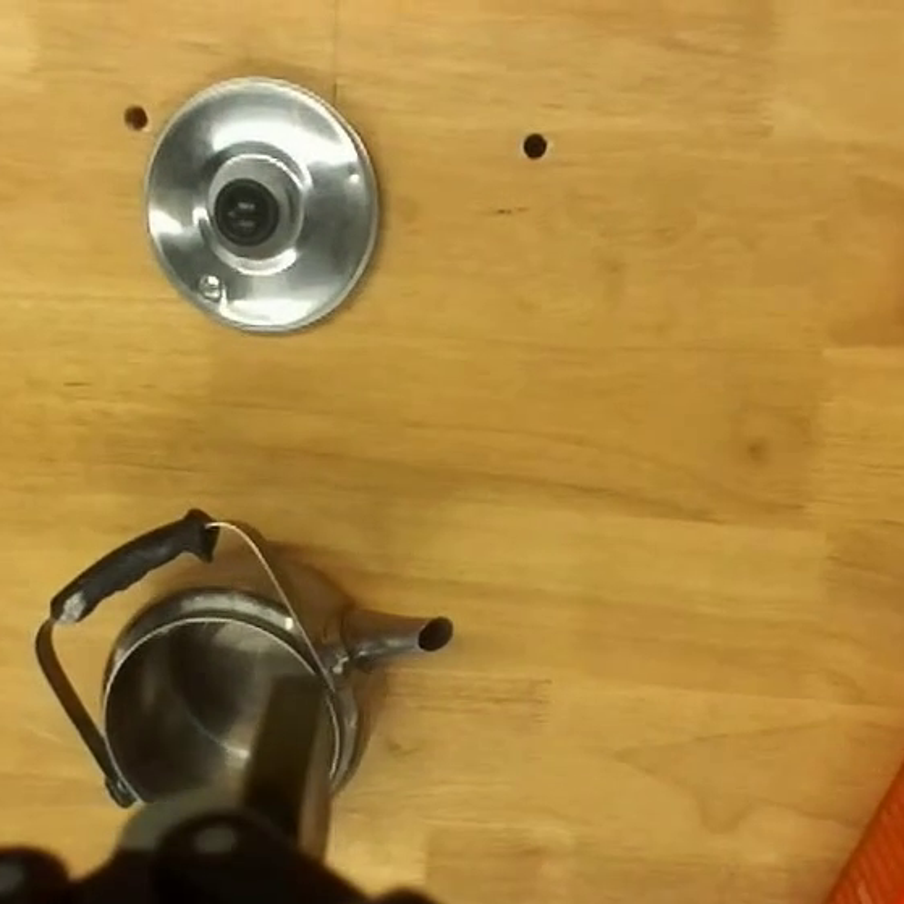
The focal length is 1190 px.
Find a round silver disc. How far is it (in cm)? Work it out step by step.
Position in the image: (262, 196)
Edges: (261, 78), (261, 330)
Size in pixels = 330 - 78 = 252 px
Actual size ≈ 9.5 cm
Depth = focal length · actual size / size in pixels = 1190 · 9.5 / 252 = 44.9 cm
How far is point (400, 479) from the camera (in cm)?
51.1
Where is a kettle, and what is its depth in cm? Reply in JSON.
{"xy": [248, 628], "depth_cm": 46.1}
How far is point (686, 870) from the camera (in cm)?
55.8
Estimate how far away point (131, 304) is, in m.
0.50
